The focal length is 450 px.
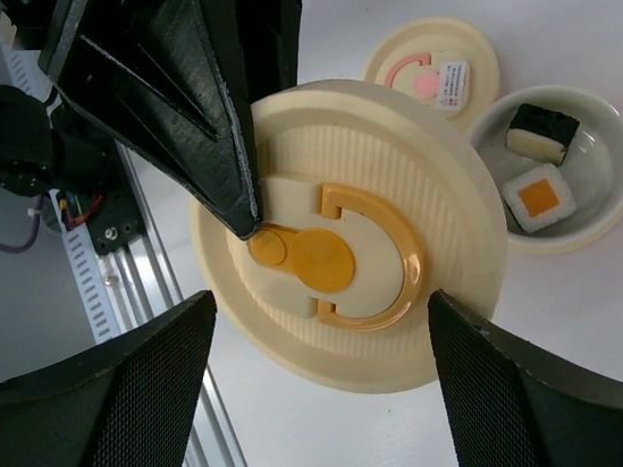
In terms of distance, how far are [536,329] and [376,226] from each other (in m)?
0.257

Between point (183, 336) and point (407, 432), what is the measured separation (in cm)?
30.8

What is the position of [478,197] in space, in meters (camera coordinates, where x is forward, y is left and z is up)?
(0.118, -0.045, 0.010)

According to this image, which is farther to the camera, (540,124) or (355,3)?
(355,3)

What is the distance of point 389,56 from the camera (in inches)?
14.94

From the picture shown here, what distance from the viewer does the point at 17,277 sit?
573 millimetres

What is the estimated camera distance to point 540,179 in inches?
11.93

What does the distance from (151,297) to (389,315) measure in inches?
15.56

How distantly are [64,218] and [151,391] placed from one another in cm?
51.9

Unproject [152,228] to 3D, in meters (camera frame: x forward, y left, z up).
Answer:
(0.491, 0.173, 0.006)

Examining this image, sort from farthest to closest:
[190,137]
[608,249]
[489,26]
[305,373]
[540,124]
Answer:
[489,26] > [608,249] > [540,124] > [305,373] > [190,137]

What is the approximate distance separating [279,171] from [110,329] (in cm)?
43.0

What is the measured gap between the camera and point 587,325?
317mm

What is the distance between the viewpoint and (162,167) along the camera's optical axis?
0.502ft

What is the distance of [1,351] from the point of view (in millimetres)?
575

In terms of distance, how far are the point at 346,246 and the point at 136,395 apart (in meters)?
0.077

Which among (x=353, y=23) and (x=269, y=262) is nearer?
(x=269, y=262)

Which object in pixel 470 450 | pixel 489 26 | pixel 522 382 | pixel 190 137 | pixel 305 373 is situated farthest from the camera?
pixel 489 26

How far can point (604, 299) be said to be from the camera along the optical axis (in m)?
0.313

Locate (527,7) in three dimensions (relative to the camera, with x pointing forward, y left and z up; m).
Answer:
(0.347, -0.173, 0.182)

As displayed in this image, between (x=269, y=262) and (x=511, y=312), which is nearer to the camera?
(x=269, y=262)

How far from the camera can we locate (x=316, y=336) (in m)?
0.170

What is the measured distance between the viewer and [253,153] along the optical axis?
0.144 meters
